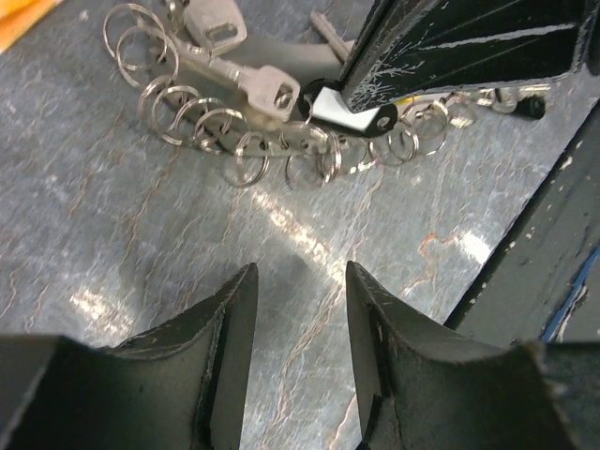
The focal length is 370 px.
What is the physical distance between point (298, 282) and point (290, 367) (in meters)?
0.039

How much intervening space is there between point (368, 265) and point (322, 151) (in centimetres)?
6.1

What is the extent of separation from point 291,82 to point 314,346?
0.120m

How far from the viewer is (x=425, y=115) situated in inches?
7.73

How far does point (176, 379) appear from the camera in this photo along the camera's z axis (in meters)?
0.056

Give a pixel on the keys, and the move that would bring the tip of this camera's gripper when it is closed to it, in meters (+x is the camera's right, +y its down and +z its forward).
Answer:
[247, 84], offset (-0.022, -0.078, 0.004)

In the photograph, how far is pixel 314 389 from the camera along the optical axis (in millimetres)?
173

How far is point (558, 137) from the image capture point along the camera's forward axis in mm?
235

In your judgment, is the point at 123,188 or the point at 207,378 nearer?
the point at 207,378

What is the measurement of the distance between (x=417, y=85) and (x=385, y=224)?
7.4 centimetres

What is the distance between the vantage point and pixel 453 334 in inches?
3.35

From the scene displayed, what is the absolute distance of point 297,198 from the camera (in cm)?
17.0

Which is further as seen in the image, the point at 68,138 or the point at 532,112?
the point at 532,112

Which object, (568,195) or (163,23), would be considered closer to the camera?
(163,23)

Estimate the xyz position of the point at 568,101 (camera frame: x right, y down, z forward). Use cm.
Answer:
(17.3, -8.2, 23.9)

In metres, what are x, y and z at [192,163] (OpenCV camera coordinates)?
(-0.047, -0.026, 0.153)

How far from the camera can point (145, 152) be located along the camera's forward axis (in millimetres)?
147

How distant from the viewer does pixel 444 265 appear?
0.659 ft
